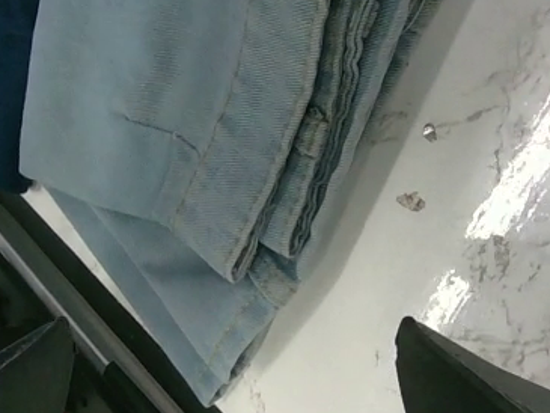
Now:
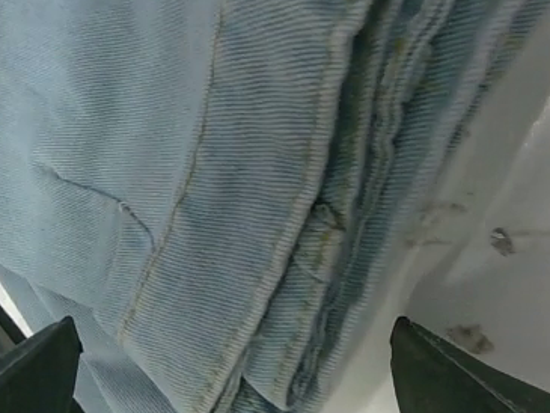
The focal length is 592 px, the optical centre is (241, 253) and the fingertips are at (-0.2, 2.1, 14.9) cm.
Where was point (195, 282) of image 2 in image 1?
[229, 170]
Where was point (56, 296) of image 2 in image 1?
[118, 214]
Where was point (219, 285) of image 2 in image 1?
[246, 168]
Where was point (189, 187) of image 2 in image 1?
[226, 108]
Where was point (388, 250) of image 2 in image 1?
[355, 136]
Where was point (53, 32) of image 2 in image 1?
[129, 16]
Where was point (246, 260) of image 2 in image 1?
[265, 148]
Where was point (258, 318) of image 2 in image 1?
[272, 189]
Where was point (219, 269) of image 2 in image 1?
[246, 157]
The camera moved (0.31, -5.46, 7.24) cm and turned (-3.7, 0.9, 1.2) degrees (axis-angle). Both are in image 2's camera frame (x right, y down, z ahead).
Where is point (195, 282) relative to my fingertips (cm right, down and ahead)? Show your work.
In image 1: (229, 170)
Lens distortion: small
With the camera's turn undone = (229, 170) rotated by (3.7, -0.9, -1.2) degrees = (217, 131)
Shift in y = 131 - 282 = -151 px
Pixels from centre = 131 - 253 = -122 px
Depth = (focal length · move down - pixels from centre · move ahead) / shift = (592 · (-5.46) - (-122) · 7.24) / (-151) = (-3232.32 - (-883.28)) / (-151) = -2349.04 / (-151) = 15.6 cm
Right of the camera = (x - centre x) · depth / focal length = (195 - 241) · 15.6 / 592 = -1.2 cm
Down from the camera = (y - centre y) · depth / focal length = (282 - 253) · 15.6 / 592 = 0.8 cm
Offset = (right, down, depth) - fingertips = (-1.2, 0.8, 15.6) - (-0.2, 2.1, 14.9) = (-1.0, -1.3, 0.7) cm
Between the fingers? maybe
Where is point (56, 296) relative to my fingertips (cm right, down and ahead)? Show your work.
In image 1: (118, 214)
Lens distortion: small
With the camera's turn undone = (118, 214) rotated by (3.7, -0.9, -1.2) degrees = (106, 178)
Shift in y = 178 - 296 = -118 px
Pixels from centre = 178 - 253 = -75 px
Depth = (focal length · move down - pixels from centre · move ahead) / shift = (592 · (-5.46) - (-75) · 7.24) / (-118) = (-3232.32 - (-543)) / (-118) = -2689.32 / (-118) = 22.8 cm
Right of the camera = (x - centre x) · depth / focal length = (56 - 241) · 22.8 / 592 = -7.1 cm
Down from the camera = (y - centre y) · depth / focal length = (296 - 253) · 22.8 / 592 = 1.7 cm
Offset = (right, down, depth) - fingertips = (-7.1, 1.7, 22.8) - (-0.2, 2.1, 14.9) = (-6.9, -0.4, 7.9) cm
Between the fingers? no
